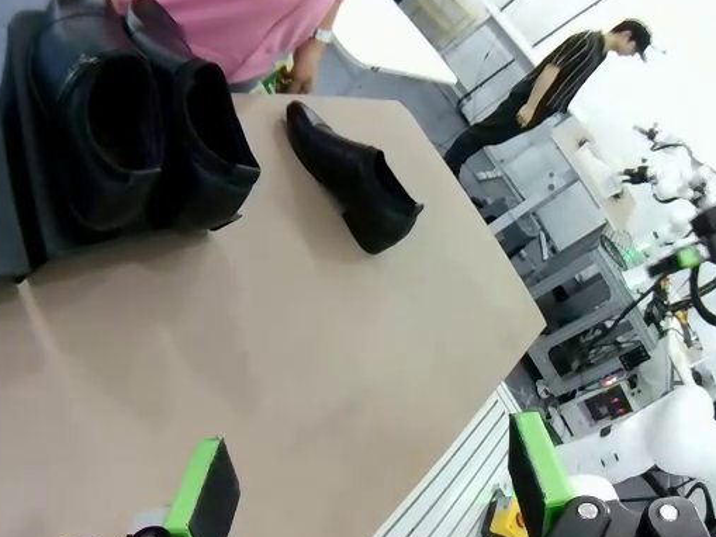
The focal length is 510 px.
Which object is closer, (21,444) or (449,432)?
(21,444)

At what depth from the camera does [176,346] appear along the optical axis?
0.467 m

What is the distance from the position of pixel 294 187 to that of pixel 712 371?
2688 mm

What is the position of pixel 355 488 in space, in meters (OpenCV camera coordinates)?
(-0.003, 0.237, 0.518)

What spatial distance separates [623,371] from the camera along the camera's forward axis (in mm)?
2574

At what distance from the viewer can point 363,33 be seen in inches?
48.93

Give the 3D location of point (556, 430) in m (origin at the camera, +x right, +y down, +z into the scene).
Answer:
(1.127, 0.913, 2.655)

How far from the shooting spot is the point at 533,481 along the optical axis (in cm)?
10.6

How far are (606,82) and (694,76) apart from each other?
0.737 m

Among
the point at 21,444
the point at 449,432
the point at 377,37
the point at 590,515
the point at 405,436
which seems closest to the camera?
the point at 590,515

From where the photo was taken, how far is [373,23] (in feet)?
4.400

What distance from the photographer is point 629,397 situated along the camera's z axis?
8.442ft

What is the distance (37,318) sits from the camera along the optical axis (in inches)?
15.03

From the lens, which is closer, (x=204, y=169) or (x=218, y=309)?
(x=204, y=169)

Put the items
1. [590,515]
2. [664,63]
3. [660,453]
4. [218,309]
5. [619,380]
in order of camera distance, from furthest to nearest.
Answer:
1. [664,63]
2. [619,380]
3. [660,453]
4. [218,309]
5. [590,515]

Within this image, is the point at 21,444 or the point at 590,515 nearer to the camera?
the point at 590,515

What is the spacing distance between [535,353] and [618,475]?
202.1 centimetres

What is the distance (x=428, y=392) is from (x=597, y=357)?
2414 millimetres

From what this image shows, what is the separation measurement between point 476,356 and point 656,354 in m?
1.975

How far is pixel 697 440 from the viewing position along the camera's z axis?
69.8 cm

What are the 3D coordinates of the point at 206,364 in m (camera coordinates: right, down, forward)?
(-0.149, 0.093, 0.479)

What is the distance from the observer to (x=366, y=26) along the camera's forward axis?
1.292m

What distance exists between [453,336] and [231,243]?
38.8 cm
